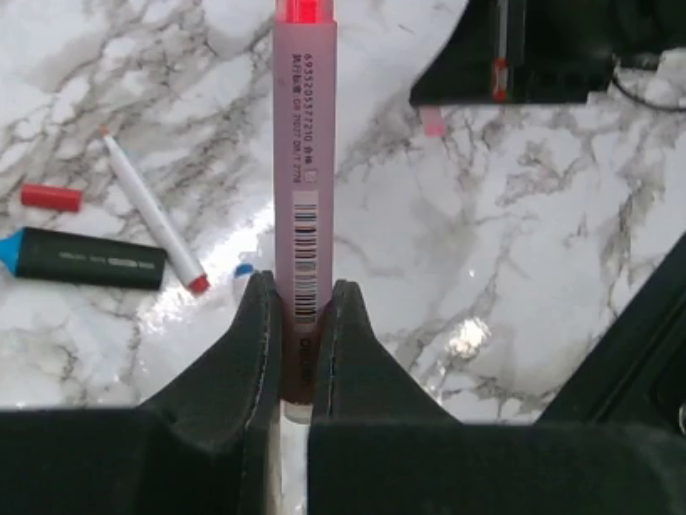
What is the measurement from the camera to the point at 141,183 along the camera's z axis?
36.9 cm

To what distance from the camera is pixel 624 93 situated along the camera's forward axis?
52.8 centimetres

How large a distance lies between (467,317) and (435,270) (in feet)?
0.12

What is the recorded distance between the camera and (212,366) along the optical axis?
9.5cm

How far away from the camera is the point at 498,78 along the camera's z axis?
0.31 meters

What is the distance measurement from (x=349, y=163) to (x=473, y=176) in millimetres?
92

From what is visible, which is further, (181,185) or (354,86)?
(354,86)

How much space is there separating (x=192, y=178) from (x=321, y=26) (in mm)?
298

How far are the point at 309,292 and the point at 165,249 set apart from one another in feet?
0.85

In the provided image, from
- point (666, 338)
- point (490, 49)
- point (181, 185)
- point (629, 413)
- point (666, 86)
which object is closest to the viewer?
point (490, 49)

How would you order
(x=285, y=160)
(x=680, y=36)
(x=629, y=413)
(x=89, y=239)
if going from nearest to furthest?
(x=285, y=160)
(x=680, y=36)
(x=89, y=239)
(x=629, y=413)

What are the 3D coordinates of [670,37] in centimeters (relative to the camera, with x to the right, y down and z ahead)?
(13.4, -9.0, 26.2)

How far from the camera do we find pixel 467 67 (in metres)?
0.35

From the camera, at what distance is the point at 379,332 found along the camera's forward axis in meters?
0.40

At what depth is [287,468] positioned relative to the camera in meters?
0.04

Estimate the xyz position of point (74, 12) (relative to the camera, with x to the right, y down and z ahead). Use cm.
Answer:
(-16.6, -15.2, 39.5)

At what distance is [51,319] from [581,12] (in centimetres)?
29.8

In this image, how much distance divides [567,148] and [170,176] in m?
0.30

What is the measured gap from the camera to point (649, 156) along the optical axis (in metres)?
0.52

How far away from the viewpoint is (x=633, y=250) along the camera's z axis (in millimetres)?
487

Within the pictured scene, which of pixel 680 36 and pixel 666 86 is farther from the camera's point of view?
pixel 666 86

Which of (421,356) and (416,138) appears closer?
(421,356)

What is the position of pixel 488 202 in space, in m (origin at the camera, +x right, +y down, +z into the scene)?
(0.101, -0.039, 0.456)
